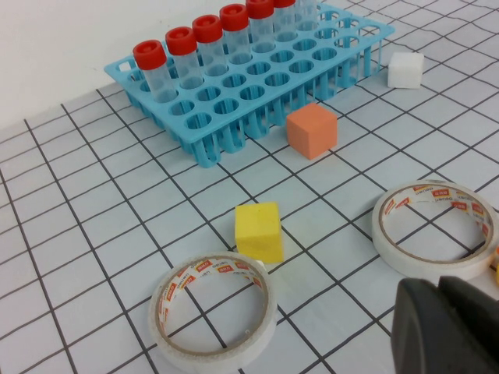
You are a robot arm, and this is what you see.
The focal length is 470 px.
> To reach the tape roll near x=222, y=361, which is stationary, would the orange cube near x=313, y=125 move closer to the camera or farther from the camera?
closer
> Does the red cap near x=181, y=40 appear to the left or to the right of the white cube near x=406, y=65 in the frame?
left
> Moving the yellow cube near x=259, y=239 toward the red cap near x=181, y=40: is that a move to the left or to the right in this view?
left
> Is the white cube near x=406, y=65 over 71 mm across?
nope
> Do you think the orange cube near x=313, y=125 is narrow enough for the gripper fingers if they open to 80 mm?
yep
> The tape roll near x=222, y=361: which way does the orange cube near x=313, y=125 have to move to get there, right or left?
left
